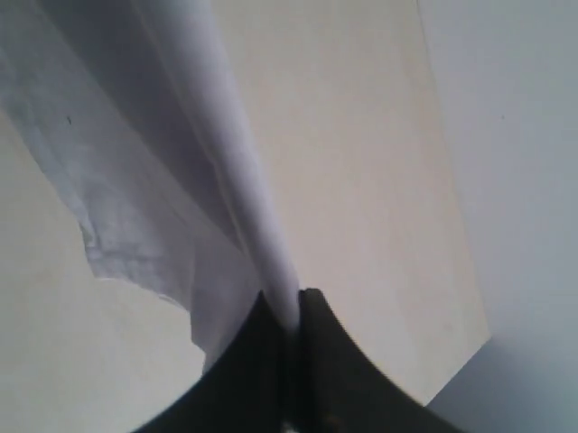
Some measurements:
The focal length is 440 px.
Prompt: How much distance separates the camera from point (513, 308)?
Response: 59.8 cm

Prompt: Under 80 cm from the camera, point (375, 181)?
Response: Yep

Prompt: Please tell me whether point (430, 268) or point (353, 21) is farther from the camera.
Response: Point (430, 268)

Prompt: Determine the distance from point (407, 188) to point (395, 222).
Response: 4.5 cm

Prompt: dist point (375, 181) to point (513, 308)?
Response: 27.4 cm

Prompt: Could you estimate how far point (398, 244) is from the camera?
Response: 54.0 cm

